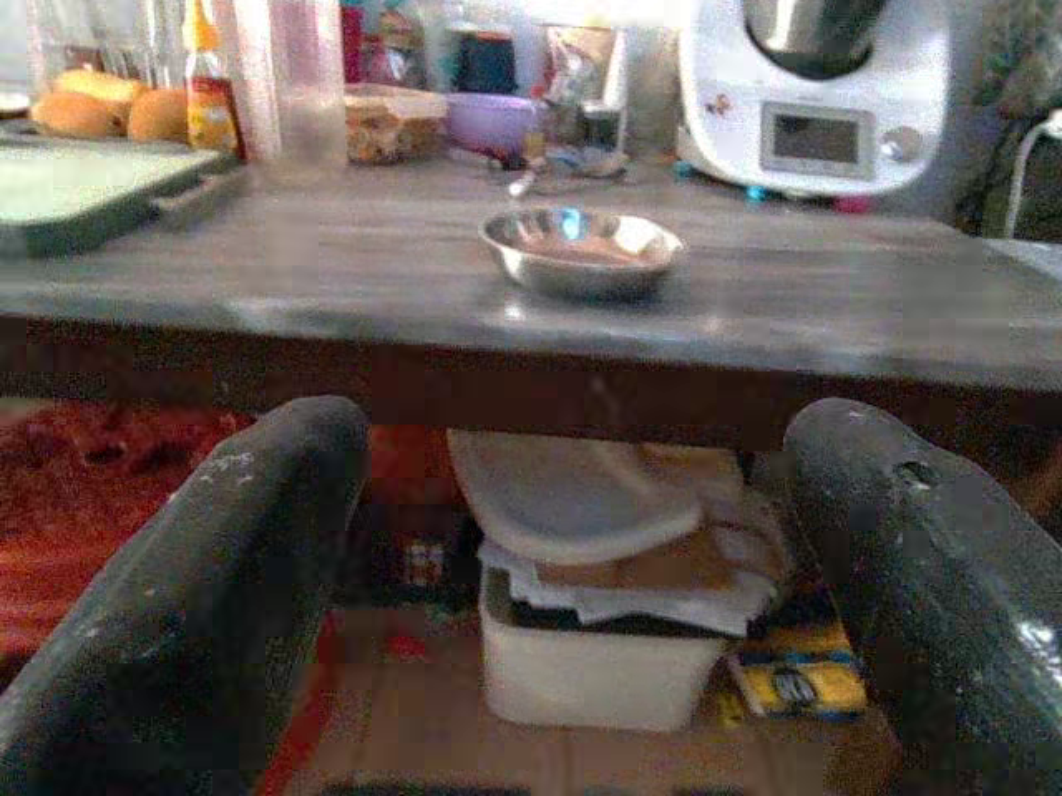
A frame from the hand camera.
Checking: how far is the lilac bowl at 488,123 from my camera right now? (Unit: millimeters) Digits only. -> 770
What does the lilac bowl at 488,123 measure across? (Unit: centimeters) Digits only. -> 9.7
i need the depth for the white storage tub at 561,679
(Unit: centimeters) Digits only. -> 84.1
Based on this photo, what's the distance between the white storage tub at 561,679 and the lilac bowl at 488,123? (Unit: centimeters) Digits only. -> 67.3
